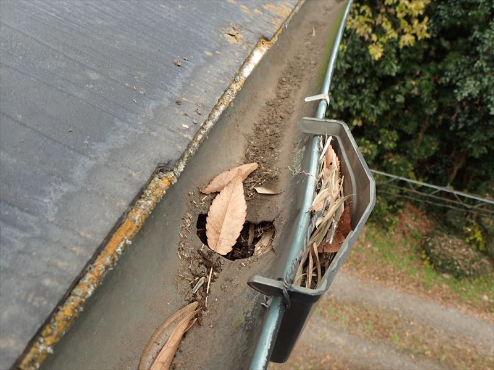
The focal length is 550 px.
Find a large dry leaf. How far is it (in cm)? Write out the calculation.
Location: (226, 216)
Endpoints: (217, 252), (239, 169)
Apparent span = √((239 - 217)² + (252 - 169)²) = 86 px
Real span ≈ 8.5 cm
Distance from the camera = focal length · real span / apparent span = 550 · 8.5 / 86 = 54.4 cm
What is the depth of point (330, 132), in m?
0.599
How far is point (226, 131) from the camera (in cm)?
62.4
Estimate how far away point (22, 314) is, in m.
0.380
